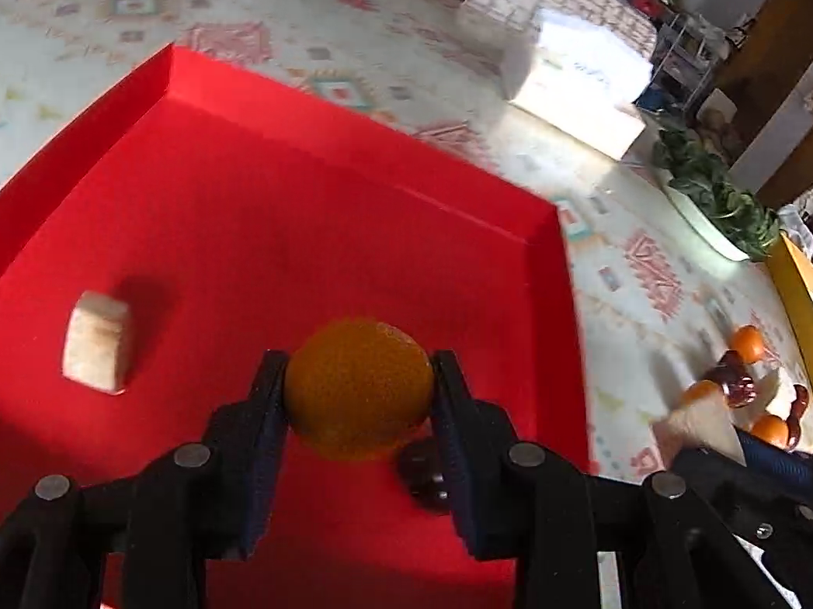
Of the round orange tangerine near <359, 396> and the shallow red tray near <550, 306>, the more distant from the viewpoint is the shallow red tray.
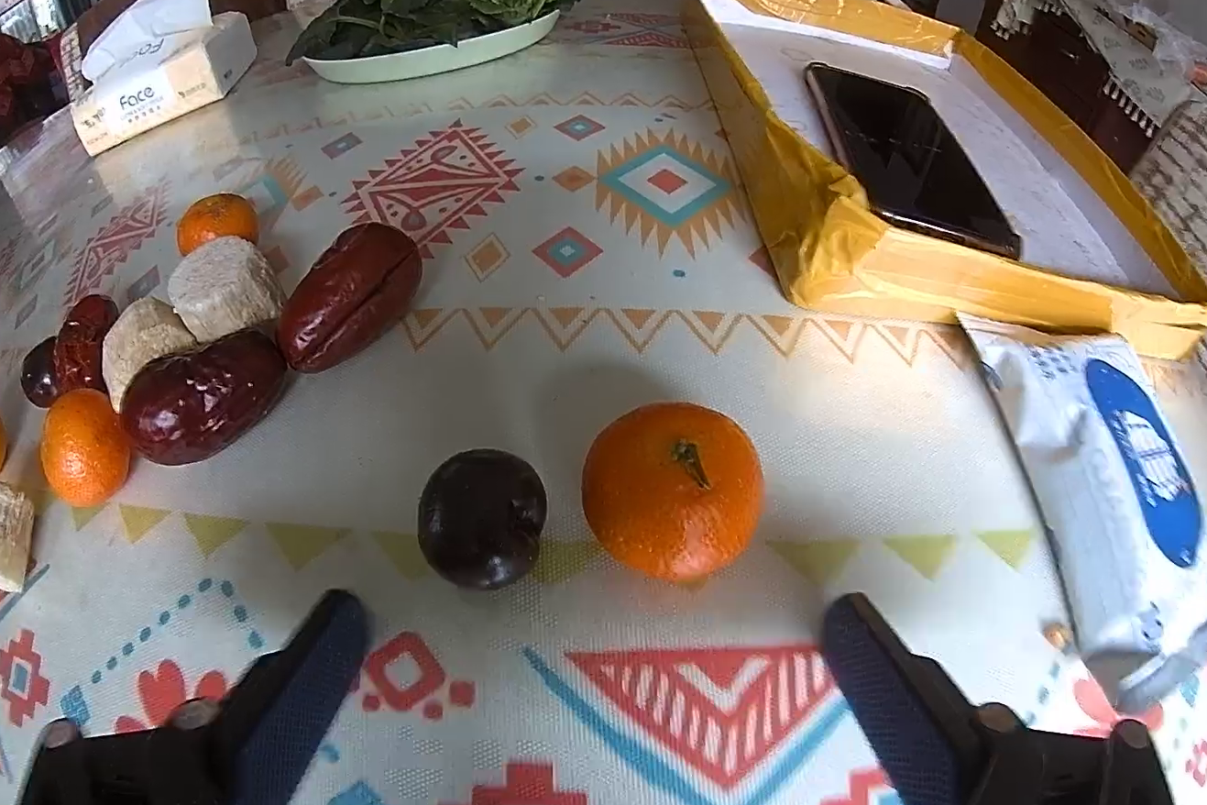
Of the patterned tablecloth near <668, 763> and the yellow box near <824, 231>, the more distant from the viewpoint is the yellow box.
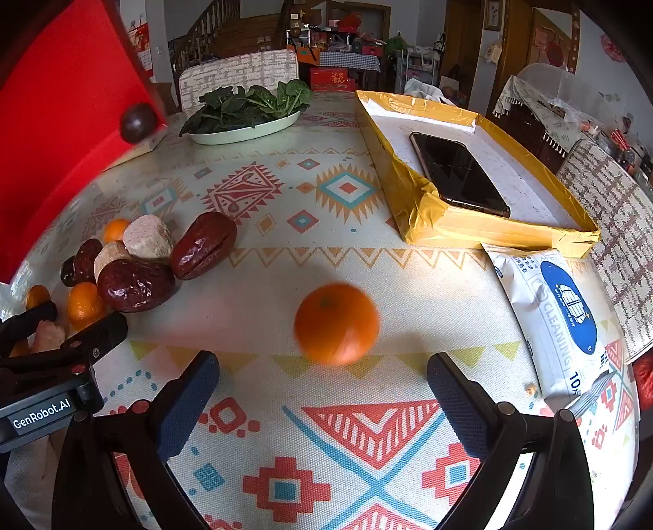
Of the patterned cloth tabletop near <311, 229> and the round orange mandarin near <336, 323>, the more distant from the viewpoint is the patterned cloth tabletop.
